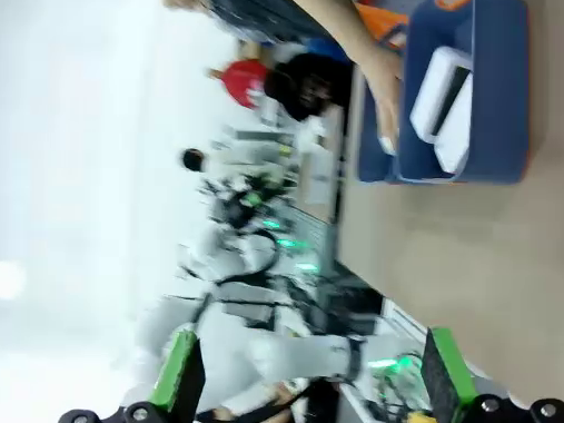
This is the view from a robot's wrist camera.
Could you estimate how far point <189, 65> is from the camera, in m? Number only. 4.627
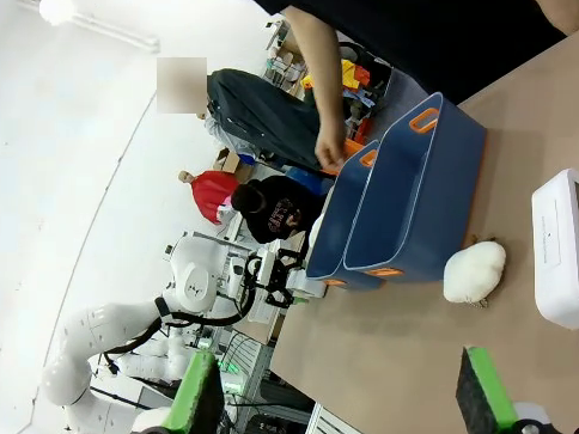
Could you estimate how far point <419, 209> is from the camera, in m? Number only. 0.533
